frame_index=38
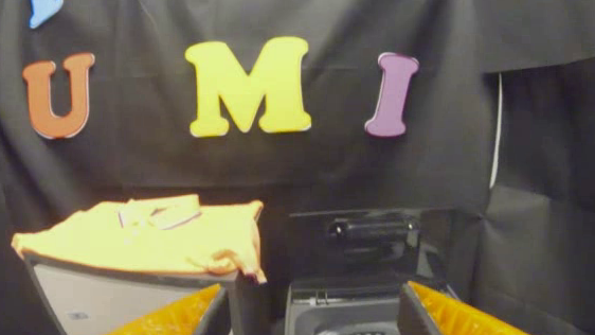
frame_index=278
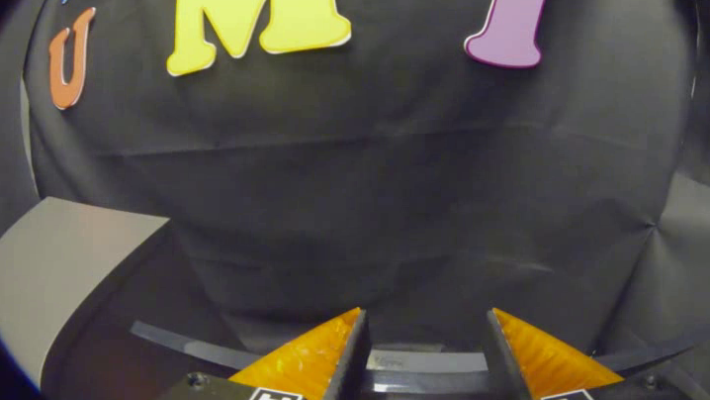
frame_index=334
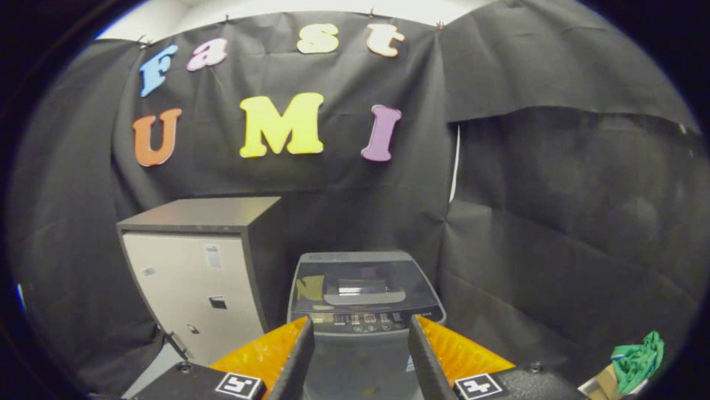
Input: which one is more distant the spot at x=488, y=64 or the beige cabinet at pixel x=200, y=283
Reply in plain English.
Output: Measured from the camera, the farther of the spot at x=488, y=64 and the beige cabinet at pixel x=200, y=283 is the spot at x=488, y=64.
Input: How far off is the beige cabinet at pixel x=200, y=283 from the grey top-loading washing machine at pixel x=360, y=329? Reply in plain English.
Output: The Euclidean distance from the grey top-loading washing machine at pixel x=360, y=329 to the beige cabinet at pixel x=200, y=283 measures 369 mm.
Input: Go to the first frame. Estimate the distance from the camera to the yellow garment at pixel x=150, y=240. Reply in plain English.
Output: Looking through the camera, the yellow garment at pixel x=150, y=240 is about 504 mm away.
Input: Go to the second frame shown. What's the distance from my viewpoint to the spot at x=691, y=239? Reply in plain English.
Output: In camera coordinates, the spot at x=691, y=239 has a depth of 295 mm.
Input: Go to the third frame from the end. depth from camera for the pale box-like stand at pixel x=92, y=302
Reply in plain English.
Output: The pale box-like stand at pixel x=92, y=302 sits 411 mm from the camera.
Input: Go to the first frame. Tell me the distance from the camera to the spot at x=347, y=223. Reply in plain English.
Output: The spot at x=347, y=223 sits 659 mm from the camera.
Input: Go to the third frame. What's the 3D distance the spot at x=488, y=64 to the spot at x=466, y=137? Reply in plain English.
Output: Measured in 3D, the distance from the spot at x=488, y=64 to the spot at x=466, y=137 is 389 mm.
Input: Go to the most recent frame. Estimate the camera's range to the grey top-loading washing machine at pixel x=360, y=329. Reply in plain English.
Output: Relative to the camera, the grey top-loading washing machine at pixel x=360, y=329 sits at a depth of 451 mm.
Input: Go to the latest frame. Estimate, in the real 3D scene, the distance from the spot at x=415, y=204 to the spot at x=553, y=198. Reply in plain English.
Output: The distance separating the spot at x=415, y=204 and the spot at x=553, y=198 is roughly 634 mm.
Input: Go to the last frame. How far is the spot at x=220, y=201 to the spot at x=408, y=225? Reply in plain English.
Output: The distance of the spot at x=220, y=201 from the spot at x=408, y=225 is about 819 mm.
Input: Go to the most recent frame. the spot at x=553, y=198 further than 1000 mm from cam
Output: no
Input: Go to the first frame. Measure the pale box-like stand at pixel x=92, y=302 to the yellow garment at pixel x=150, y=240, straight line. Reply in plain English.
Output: The actual distance between the pale box-like stand at pixel x=92, y=302 and the yellow garment at pixel x=150, y=240 is close to 160 mm.
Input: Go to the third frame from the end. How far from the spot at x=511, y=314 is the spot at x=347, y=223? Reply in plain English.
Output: Taking depth into account, the spot at x=347, y=223 and the spot at x=511, y=314 are 696 mm apart.
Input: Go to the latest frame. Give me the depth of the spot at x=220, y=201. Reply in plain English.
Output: The camera sees the spot at x=220, y=201 at a depth of 642 mm.
